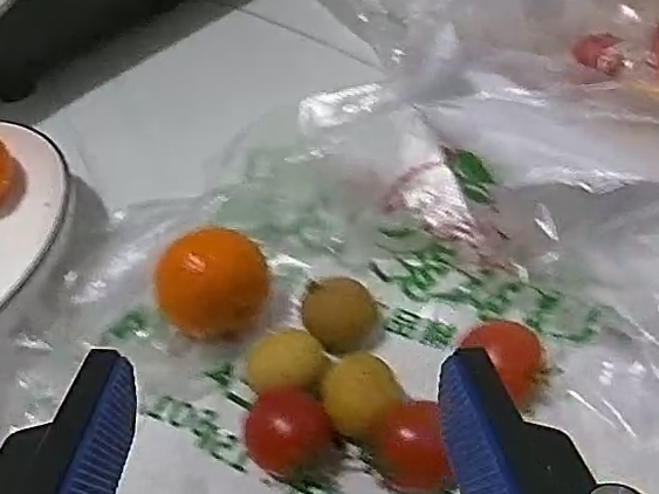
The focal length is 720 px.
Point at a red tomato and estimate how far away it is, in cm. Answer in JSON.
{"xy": [286, 430], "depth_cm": 19.7}
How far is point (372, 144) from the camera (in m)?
0.27
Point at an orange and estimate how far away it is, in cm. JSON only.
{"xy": [214, 276], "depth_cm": 23.7}
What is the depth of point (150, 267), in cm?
27.4
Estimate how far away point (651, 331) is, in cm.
20.0
